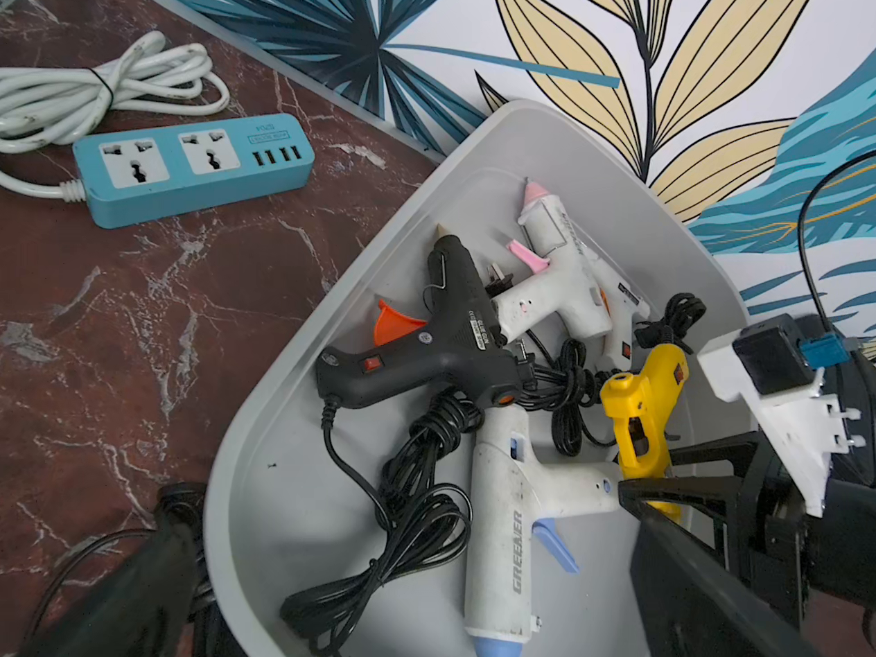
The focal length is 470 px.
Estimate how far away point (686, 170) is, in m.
0.479
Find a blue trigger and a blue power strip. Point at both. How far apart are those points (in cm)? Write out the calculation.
Blue trigger: pixel (545, 529), depth ≈ 33.9 cm
Blue power strip: pixel (166, 171), depth ≈ 31.8 cm
Gap in the image plane ≈ 35.7 cm
Depth gap = 33.9 − 31.8 = 2.1 cm
Distance = √(gap in the image plane² + depth gap²) = √(35.7² + 2.1²) = 35.8 cm
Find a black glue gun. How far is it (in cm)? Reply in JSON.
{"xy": [457, 350], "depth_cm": 33.0}
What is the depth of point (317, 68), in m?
0.471
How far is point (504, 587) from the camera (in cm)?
28.8
